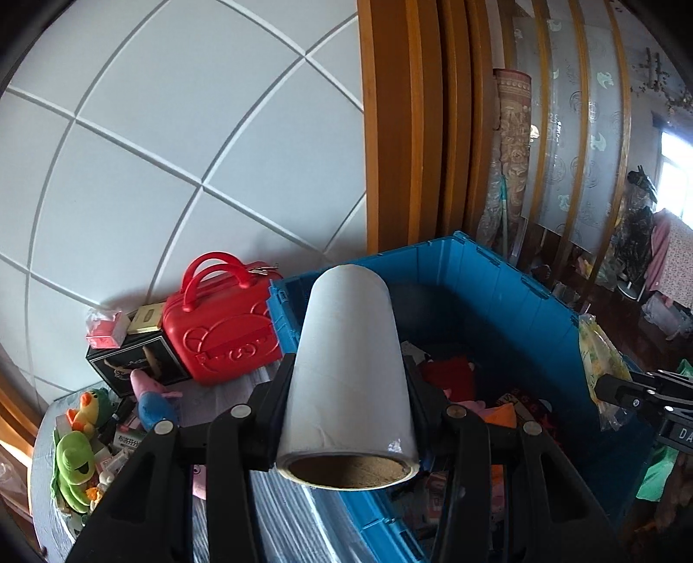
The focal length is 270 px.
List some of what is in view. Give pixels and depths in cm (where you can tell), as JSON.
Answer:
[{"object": "green frog toy", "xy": [74, 459]}, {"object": "white roll", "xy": [349, 368], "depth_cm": 8.4}]

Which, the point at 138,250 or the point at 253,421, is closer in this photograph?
the point at 253,421

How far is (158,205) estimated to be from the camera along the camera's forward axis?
49.5cm

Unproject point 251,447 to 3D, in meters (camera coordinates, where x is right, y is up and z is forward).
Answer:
(-0.028, -0.045, 0.065)

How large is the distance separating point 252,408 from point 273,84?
696mm

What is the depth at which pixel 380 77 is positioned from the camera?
0.491 metres

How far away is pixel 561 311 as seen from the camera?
0.323m

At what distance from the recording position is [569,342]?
0.313 m

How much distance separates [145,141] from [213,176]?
20.5 cm

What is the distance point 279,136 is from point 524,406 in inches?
31.43

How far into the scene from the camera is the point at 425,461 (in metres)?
0.067

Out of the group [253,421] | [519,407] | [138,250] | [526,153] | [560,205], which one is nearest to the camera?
[253,421]

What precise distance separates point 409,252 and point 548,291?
0.903 feet

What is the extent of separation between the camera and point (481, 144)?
0.715 m

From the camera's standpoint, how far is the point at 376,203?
69.6 cm

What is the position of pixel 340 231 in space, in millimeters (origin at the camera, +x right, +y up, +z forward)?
(-17, 193, 818)

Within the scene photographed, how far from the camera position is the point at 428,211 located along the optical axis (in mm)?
745

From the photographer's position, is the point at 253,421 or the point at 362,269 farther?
the point at 362,269
